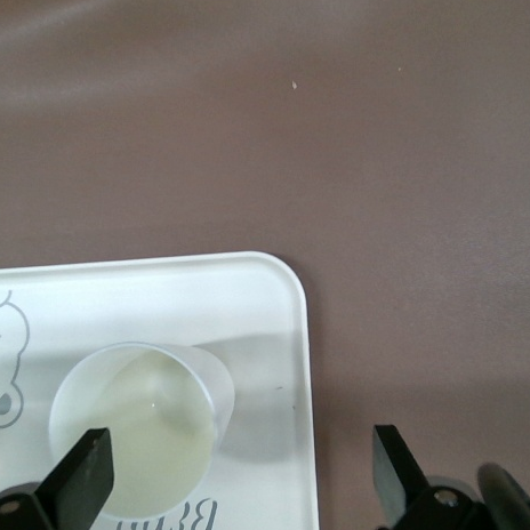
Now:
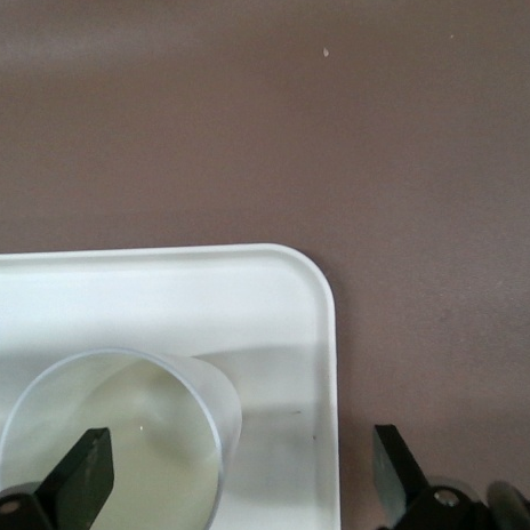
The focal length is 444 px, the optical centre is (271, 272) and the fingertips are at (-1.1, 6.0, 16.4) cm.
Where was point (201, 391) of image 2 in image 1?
[201, 373]
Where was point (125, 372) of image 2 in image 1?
[139, 360]
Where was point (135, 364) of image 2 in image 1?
[147, 354]
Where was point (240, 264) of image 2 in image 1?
[228, 268]
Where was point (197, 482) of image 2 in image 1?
[198, 448]
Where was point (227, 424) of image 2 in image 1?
[222, 400]
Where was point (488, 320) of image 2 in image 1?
[433, 307]
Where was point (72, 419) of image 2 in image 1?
[100, 398]
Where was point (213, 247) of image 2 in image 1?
[205, 255]
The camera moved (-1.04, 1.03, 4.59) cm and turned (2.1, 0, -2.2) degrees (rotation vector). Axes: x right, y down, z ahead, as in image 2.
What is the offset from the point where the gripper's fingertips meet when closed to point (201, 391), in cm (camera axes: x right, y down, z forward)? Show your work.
In image 1: (201, 373)
Lens distortion: small
With the camera's turn undone = (201, 373) rotated by (-2.1, 0, 2.2) degrees = (196, 387)
Shift in x = 196 - 201 = -5 px, too small to triangulate
Depth by eye: about 16.3 cm
Right of the camera = (x - centre x) * depth / focal length = (201 - 271) * 16.3 / 444 = -2.6 cm
Down from the camera = (y - centre y) * depth / focal length = (391 - 272) * 16.3 / 444 = 4.4 cm
From the fingertips = (right, down, depth) - fingertips = (-2.6, 4.4, 16.3) - (-1.1, 6.0, 16.4) = (-1.5, -1.6, -0.1) cm
Between the fingers? maybe
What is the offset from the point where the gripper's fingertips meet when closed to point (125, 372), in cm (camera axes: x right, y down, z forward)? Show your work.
In image 1: (139, 360)
Lens distortion: small
With the camera's turn undone = (139, 360) rotated by (-2.1, 0, 2.2) degrees = (134, 372)
Shift in x = 134 - 125 = 9 px, too small to triangulate
Depth by eye: about 20.8 cm
Right of the camera = (x - centre x) * depth / focal length = (125 - 271) * 20.8 / 444 = -6.8 cm
Down from the camera = (y - centre y) * depth / focal length = (372 - 272) * 20.8 / 444 = 4.7 cm
From the fingertips = (right, down, depth) - fingertips = (-6.8, 4.7, 20.8) - (-1.1, 6.0, 16.4) = (-5.7, -1.3, 4.4) cm
Between the fingers? no
